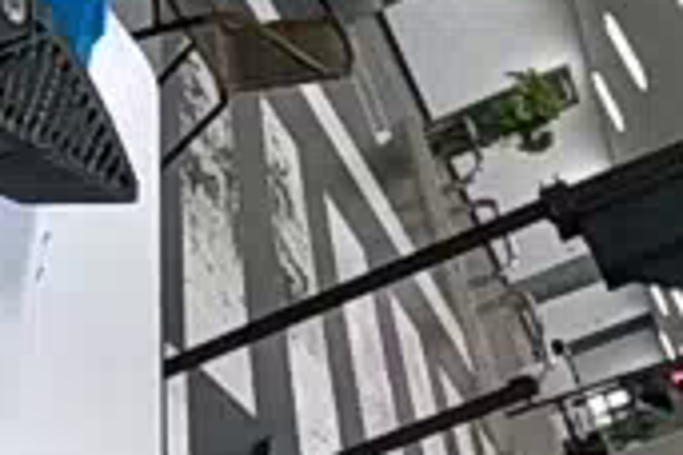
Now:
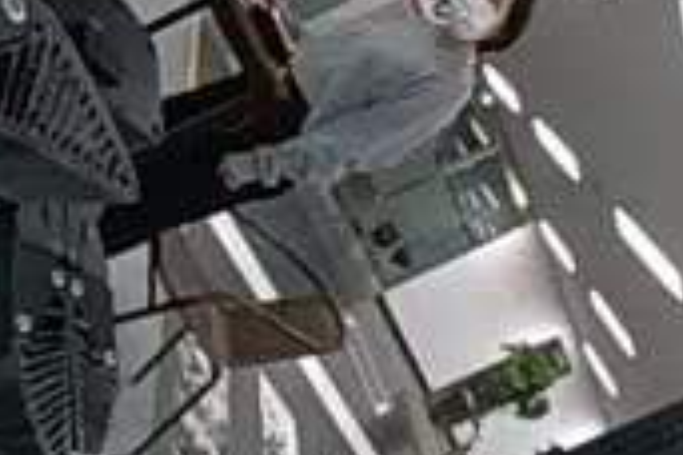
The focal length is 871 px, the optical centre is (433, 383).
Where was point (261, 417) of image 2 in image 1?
[265, 143]
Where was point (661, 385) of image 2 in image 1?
[669, 120]
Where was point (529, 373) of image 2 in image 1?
[534, 103]
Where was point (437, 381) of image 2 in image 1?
[439, 109]
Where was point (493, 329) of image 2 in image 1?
[499, 54]
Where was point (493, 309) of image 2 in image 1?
[500, 31]
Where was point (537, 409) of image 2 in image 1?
[540, 142]
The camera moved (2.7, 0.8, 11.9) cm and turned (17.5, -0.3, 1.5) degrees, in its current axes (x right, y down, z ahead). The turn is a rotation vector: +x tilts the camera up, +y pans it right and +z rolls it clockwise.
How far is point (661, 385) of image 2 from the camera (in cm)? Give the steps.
Match in image 1: (669, 120)
Lens distortion: small
With the camera's turn undone = (669, 120) rotated by (-17.5, 0.3, -1.5) degrees = (660, 388)
Disparity in y = 388 − 385 = 3 px, too small to triangulate
Depth by eye ≈ 715.1 cm
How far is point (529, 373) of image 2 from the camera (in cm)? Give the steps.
Match in image 1: (534, 103)
Lens distortion: small
With the camera's turn undone = (534, 103) rotated by (-17.5, 0.3, -1.5) degrees = (530, 376)
Disparity in y = 376 − 373 = 3 px, too small to triangulate
Depth by eye ≈ 697.6 cm
